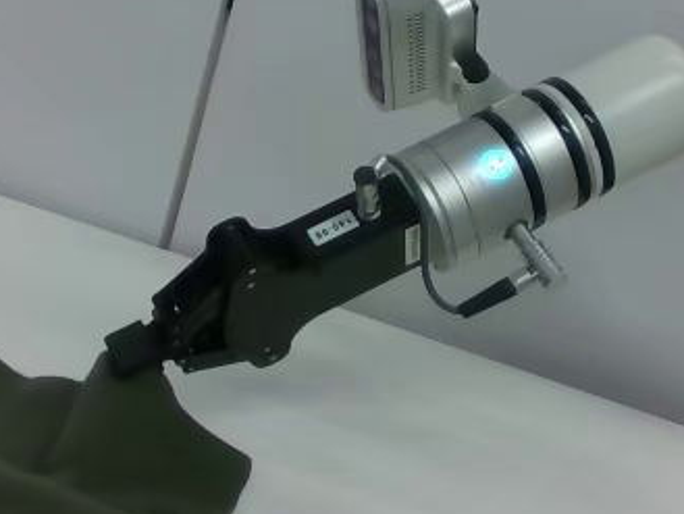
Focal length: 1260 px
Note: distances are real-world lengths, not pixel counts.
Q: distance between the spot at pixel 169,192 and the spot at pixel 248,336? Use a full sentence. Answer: Taking depth into account, the spot at pixel 169,192 and the spot at pixel 248,336 are 295 millimetres apart.
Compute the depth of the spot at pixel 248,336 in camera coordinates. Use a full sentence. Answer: The distance between the lens and the spot at pixel 248,336 is 563 millimetres.
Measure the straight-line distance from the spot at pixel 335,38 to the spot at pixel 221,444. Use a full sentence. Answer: From the spot at pixel 335,38 to the spot at pixel 221,444 it is 332 millimetres.
